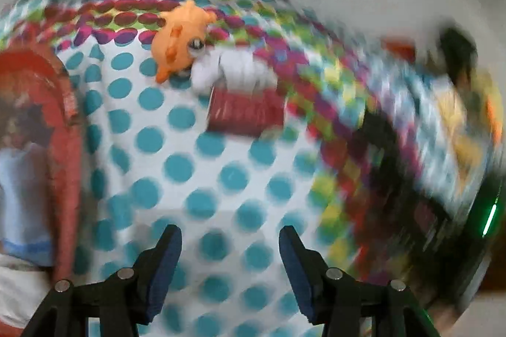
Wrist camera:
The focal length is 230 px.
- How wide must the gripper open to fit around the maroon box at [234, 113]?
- 3.5 cm
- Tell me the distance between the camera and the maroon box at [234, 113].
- 17.0 cm
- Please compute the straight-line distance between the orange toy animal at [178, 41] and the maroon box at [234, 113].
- 7.4 cm
